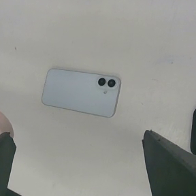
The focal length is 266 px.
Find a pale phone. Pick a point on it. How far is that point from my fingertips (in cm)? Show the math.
Where the fingertips would meet: pixel (77, 137), depth ≈ 14.9 cm
Pale phone: pixel (82, 92), depth ≈ 47.0 cm
Forward = object depth − fingertip depth = 47.0 − 14.9 = 32.1 cm
Right of the fingertips ≈ 0.4 cm
Down from the fingertips ≈ -4.3 cm
Total distance = √(forward² + right² + down²) = √(32.1² + 0.4² + (-4.3)²) = 32.4 cm
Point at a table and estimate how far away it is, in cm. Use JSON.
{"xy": [134, 7], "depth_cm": 45.7}
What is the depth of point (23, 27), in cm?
55.7
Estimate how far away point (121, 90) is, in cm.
44.5
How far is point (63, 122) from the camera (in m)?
0.483
